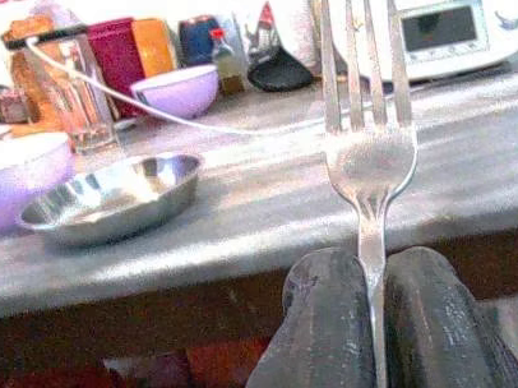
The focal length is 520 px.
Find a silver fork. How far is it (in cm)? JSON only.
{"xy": [371, 157], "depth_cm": 12.4}
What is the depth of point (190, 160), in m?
0.461
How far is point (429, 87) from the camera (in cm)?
65.8
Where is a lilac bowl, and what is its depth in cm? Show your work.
Pixel: (184, 92)
Endpoints: (147, 103), (218, 85)
Size in the image = √((218 − 147)² + (103 − 85)²) = 73 px
Physical size ≈ 10.9 cm
Distance = focal length × physical size ÷ size in the image = 520 × 10.9 ÷ 73 = 77.6 cm
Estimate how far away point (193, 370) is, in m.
1.030
